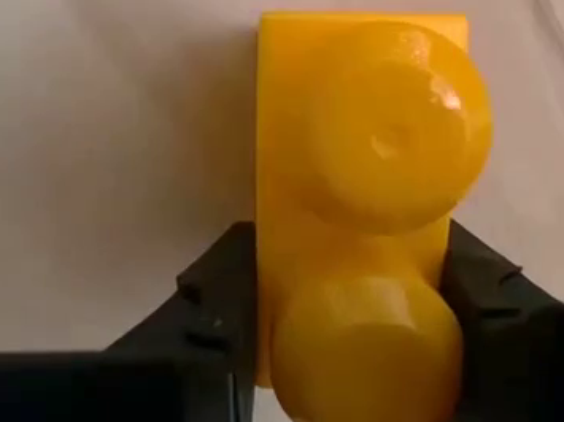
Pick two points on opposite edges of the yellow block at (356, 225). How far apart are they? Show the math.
True size ≈ 3.0 cm
Edges: (256, 225), (448, 225)
Size in pixels = 448 − 256 = 192 px
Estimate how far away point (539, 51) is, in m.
0.131
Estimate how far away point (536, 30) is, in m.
0.129
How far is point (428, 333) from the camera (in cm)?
6.9
